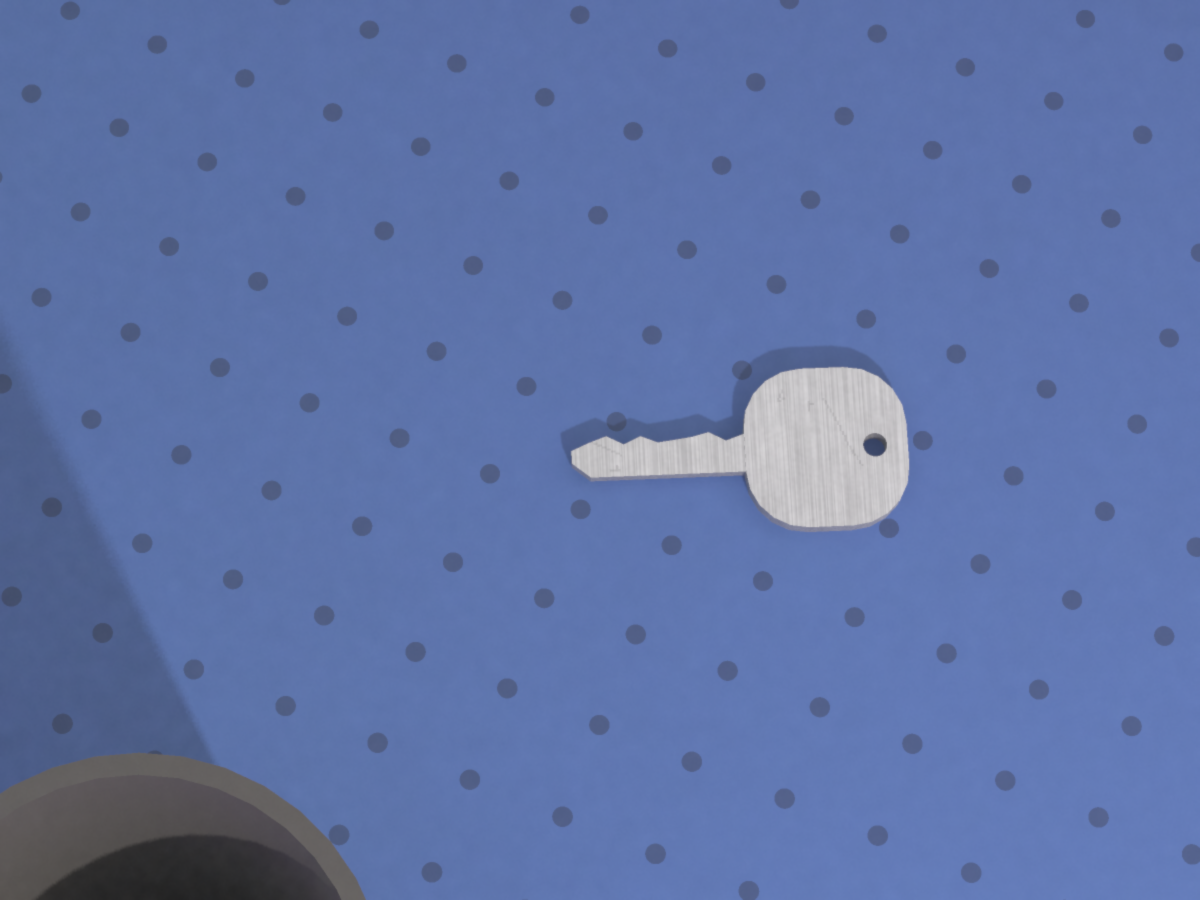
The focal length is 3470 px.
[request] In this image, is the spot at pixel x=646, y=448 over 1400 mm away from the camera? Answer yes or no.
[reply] no
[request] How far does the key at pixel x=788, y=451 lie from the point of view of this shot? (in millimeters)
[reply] 572 mm
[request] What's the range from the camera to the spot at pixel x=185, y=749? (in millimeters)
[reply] 560 mm
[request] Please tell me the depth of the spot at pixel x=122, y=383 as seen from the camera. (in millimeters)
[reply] 575 mm
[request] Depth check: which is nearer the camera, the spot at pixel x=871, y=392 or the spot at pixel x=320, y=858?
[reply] the spot at pixel x=320, y=858
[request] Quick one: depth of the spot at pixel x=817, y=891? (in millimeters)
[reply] 558 mm
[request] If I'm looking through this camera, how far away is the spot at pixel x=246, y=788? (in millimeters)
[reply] 468 mm
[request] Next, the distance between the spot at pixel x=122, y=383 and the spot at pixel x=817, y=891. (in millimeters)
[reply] 142 mm
